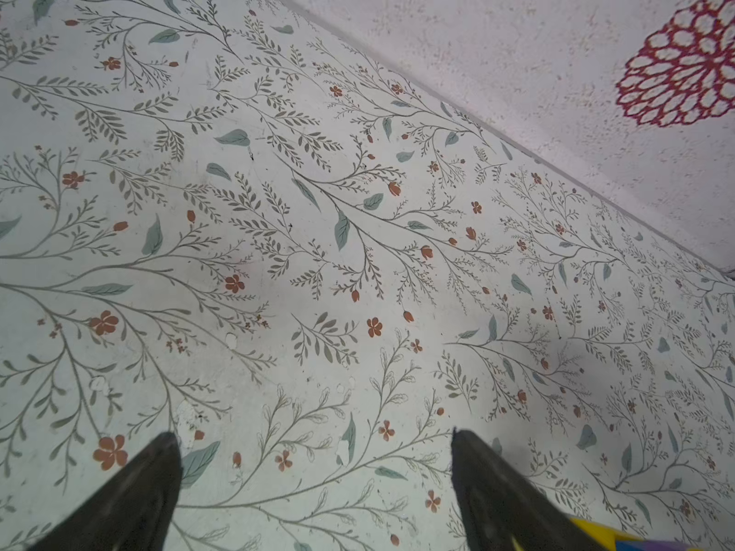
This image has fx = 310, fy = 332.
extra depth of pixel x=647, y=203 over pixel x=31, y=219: 17.3 in
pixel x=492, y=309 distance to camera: 14.3 in
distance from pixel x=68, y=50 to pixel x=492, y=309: 18.2 in
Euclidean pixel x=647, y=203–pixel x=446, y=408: 22.4 in
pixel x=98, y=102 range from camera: 8.9 in
